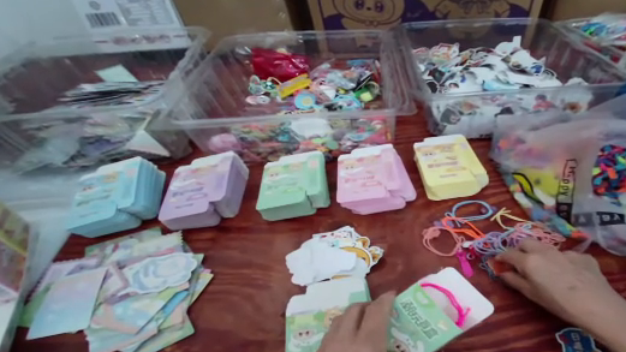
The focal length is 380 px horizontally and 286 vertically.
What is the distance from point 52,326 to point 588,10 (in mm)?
1281

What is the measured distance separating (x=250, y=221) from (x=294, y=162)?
13.1cm

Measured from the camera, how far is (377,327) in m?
0.283

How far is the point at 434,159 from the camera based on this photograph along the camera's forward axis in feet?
1.761

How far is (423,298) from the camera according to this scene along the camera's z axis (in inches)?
11.87

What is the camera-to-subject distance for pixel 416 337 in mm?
292

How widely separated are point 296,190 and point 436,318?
0.297 m

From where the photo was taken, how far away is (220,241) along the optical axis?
53.4cm

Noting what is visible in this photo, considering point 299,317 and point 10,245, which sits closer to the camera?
point 299,317

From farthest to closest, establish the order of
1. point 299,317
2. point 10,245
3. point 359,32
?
point 359,32, point 10,245, point 299,317

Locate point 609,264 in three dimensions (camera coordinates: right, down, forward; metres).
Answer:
(0.346, 0.139, 0.367)

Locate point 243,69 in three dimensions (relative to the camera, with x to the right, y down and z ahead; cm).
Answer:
(-13.7, -29.9, 88.9)

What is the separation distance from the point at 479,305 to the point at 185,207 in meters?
0.396

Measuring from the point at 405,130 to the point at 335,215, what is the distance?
0.278 metres

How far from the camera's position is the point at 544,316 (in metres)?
0.341

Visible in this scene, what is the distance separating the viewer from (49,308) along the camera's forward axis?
0.496 metres

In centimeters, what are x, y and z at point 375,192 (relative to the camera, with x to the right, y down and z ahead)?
(8.3, 2.8, 49.1)

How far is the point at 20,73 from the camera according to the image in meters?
0.870

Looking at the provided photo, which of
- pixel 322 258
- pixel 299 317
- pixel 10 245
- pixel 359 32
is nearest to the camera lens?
pixel 299 317

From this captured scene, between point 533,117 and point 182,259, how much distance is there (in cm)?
56.9

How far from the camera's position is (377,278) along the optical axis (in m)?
0.426
